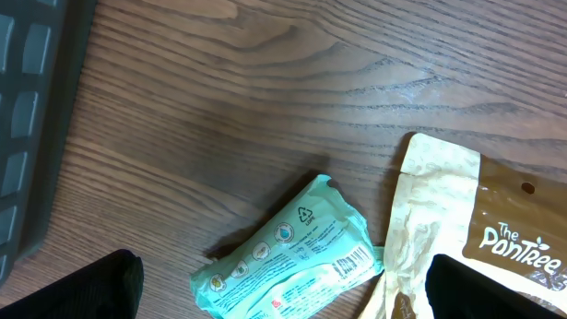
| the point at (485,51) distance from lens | 183 millimetres |
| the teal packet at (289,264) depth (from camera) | 193 millimetres |
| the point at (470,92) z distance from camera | 188 millimetres |
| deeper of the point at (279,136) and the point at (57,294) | the point at (279,136) |
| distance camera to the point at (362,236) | 198 millimetres |
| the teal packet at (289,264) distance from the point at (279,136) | 84 millimetres |
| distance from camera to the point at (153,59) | 202 millimetres |
